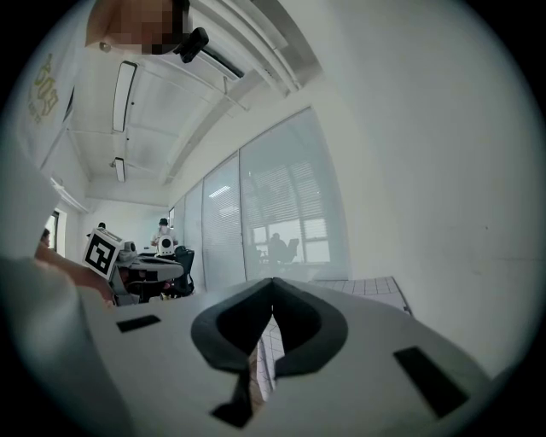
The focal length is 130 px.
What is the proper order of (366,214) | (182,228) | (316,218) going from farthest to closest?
(182,228) → (316,218) → (366,214)

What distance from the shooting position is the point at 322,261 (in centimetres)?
93.6

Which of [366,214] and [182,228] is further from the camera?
[182,228]

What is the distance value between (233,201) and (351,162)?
4.589 feet

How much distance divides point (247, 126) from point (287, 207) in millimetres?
1419

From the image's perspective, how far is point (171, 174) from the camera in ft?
12.24

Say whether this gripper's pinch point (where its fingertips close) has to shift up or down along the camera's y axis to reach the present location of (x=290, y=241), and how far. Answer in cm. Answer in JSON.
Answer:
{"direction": "down", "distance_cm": 16.3}

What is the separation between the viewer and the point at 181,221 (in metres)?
3.04

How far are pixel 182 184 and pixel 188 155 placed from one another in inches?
33.77

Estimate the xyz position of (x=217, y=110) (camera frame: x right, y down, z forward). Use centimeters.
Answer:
(-107.9, -211.1, 200.7)

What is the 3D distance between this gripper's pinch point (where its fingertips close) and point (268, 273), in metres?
1.24

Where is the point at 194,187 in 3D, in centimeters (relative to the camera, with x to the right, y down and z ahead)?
(-174.2, -66.4, 260.1)

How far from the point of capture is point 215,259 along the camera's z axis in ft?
6.00

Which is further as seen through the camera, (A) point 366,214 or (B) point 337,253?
(B) point 337,253

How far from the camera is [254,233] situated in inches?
54.24

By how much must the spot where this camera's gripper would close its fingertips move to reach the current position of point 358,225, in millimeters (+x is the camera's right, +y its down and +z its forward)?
(601, 8, 681)

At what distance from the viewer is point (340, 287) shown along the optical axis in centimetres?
69.6

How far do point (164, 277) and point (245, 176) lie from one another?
1504 mm

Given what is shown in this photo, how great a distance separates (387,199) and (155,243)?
3622 millimetres

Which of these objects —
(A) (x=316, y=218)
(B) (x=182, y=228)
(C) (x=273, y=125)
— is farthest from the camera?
(B) (x=182, y=228)

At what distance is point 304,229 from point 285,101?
1.57 meters

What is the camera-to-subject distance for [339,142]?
2.954 ft

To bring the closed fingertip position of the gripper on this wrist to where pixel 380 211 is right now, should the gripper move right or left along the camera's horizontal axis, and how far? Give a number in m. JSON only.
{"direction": "right", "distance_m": 0.726}

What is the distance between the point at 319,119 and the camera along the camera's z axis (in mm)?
1012

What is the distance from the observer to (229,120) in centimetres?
201.4

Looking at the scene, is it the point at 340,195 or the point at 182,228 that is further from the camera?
the point at 182,228

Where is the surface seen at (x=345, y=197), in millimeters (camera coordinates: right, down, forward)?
(536, -141, 857)
